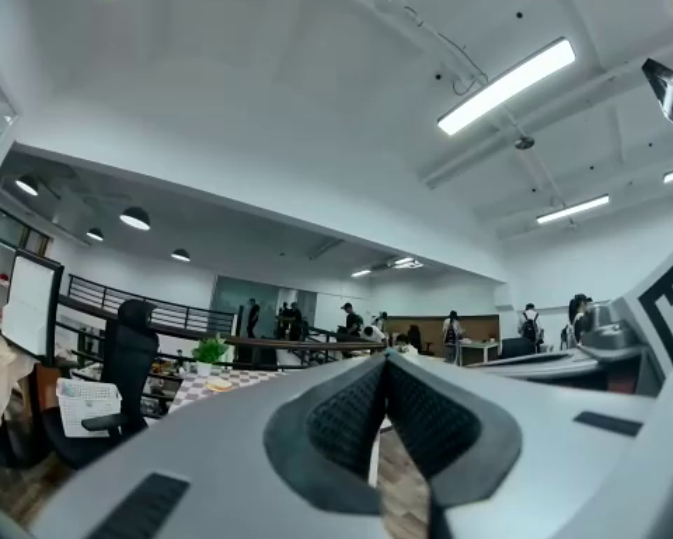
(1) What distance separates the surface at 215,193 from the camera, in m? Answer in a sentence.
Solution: In camera coordinates, the surface at 215,193 has a depth of 1.800 metres.
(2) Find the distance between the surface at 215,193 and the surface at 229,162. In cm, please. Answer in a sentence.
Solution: The real-world distance between the surface at 215,193 and the surface at 229,162 is approximately 36.1 centimetres.
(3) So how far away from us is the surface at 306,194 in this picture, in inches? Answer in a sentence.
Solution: In this image, the depth of the surface at 306,194 is roughly 86.1 inches.
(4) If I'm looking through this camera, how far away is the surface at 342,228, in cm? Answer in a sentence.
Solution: Seen from the camera, the surface at 342,228 lies at a depth of 230.6 centimetres.
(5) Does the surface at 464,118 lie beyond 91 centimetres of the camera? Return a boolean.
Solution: True
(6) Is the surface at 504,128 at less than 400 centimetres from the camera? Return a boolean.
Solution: True
